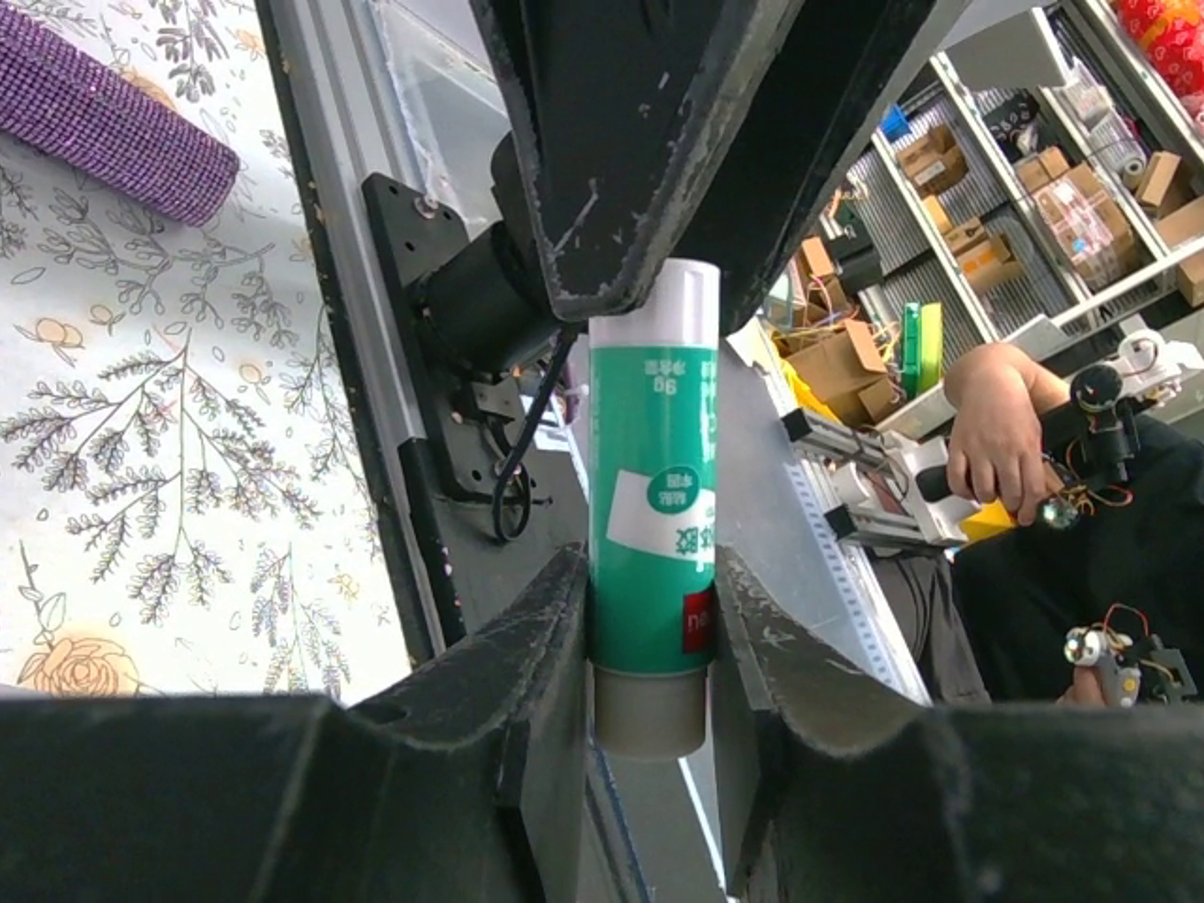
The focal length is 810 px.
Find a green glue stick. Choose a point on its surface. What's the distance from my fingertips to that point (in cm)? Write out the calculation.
Where the fingertips would meet: at (650, 562), depth ≈ 14.9 cm
Green glue stick: at (655, 347), depth ≈ 11.3 cm
Forward = object depth - fingertip depth = 11.3 - 14.9 = -3.6 cm
Right of the fingertips ≈ 0.1 cm
Down from the fingertips ≈ -3.4 cm
Straight-line distance = sqrt(forward^2 + right^2 + down^2) = sqrt((-3.6)^2 + 0.1^2 + (-3.4)^2) = 5.0 cm
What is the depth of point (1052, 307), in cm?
373.2
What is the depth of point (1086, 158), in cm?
354.3
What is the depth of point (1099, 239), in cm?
349.0
